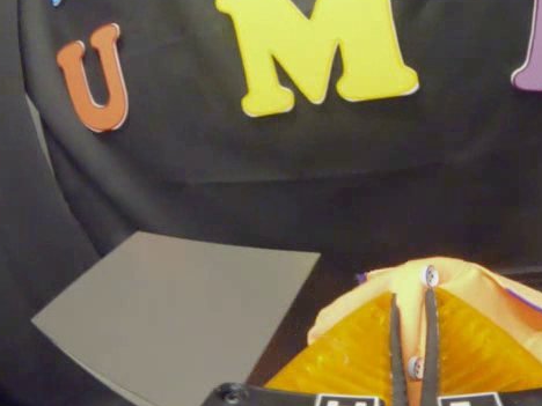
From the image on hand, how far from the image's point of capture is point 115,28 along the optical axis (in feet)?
2.63

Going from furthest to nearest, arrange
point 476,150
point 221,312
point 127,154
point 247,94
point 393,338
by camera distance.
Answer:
point 127,154 → point 247,94 → point 476,150 → point 221,312 → point 393,338

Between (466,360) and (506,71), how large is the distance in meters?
0.62

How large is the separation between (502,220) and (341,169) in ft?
1.21

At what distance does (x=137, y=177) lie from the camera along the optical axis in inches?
40.81

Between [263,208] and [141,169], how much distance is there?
1.274 feet

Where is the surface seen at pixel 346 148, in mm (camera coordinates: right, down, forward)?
(148, -122, 715)

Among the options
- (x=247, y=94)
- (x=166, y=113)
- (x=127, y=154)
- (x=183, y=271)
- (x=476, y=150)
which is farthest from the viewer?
(x=127, y=154)

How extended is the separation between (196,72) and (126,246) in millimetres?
431

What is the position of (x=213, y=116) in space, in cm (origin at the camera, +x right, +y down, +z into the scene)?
(-13.5, -20.8, 80.2)

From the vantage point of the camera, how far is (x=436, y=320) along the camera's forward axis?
110 mm

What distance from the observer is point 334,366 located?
95mm

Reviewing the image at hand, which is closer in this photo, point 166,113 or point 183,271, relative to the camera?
point 183,271

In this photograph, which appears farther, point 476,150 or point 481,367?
point 476,150

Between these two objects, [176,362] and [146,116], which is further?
[146,116]

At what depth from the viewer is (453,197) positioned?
694mm

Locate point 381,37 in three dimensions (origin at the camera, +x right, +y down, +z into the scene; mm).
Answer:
(170, -319, 550)

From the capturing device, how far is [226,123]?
79.7cm

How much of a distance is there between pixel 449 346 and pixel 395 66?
23.44 inches

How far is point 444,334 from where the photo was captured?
0.336 ft

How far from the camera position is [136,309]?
45.0 cm

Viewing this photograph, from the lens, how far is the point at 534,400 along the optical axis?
54mm

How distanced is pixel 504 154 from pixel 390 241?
1.119ft
